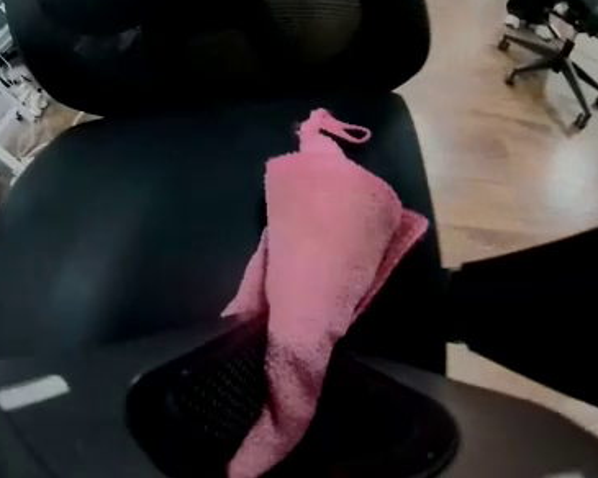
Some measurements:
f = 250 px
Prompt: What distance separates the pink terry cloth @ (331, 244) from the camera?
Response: 9.8 centimetres

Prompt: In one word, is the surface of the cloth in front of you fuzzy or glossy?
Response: Fuzzy

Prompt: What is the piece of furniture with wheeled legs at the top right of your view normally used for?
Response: It is normally used for sitting on, such as at a desk.

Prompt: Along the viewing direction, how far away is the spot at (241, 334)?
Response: 8.5 centimetres

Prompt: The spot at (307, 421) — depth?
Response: 9.7 centimetres

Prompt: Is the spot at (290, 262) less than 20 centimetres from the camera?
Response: yes

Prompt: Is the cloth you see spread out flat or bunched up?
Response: Bunched up

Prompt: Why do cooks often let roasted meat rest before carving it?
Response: To keep it juicy

